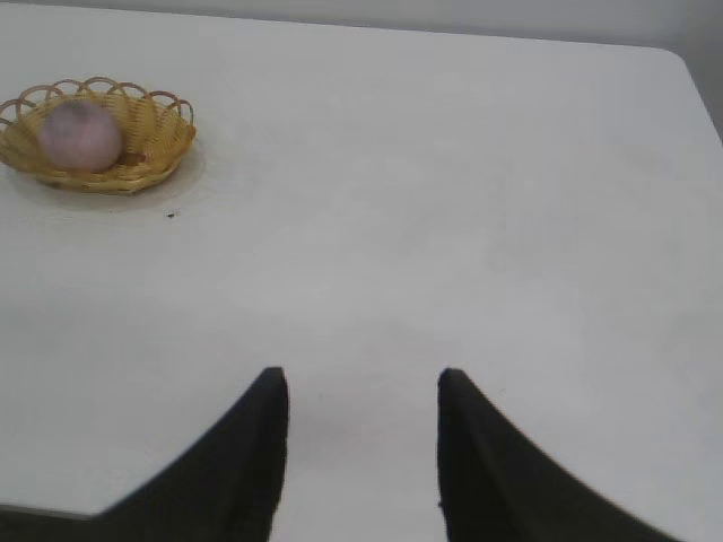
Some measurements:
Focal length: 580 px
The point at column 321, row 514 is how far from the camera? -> 31.7 centimetres.
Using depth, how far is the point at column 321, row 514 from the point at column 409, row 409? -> 8.0 centimetres.
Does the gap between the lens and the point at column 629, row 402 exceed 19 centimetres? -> Yep.
